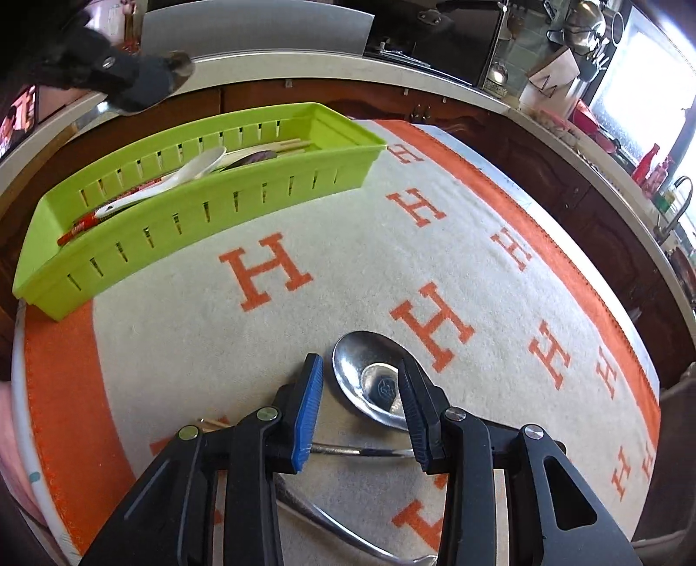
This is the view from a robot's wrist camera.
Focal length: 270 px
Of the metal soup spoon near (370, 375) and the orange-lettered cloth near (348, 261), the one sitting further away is the orange-lettered cloth.
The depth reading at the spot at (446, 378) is 144 millimetres.
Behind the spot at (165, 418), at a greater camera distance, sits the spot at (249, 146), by 128 millimetres.
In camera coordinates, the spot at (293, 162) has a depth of 155 millimetres.
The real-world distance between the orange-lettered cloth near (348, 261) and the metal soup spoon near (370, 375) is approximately 77 millimetres.
